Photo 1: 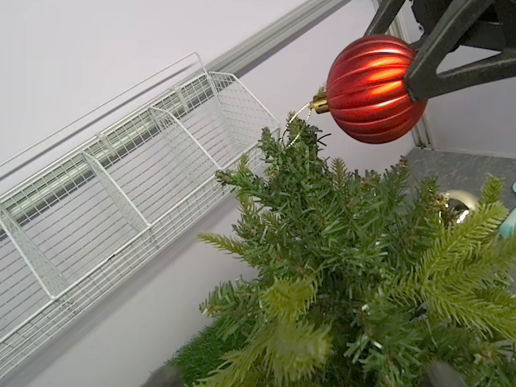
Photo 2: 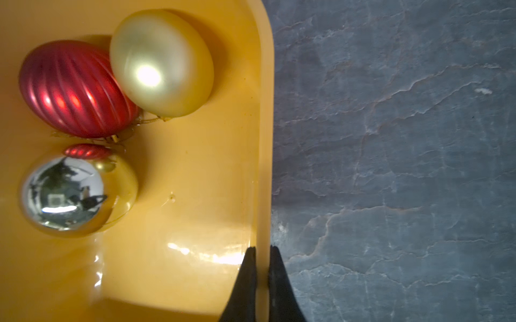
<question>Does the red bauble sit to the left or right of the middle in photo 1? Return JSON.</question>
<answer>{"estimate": "right"}</answer>
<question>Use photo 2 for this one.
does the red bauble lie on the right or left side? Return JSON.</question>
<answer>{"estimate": "left"}</answer>
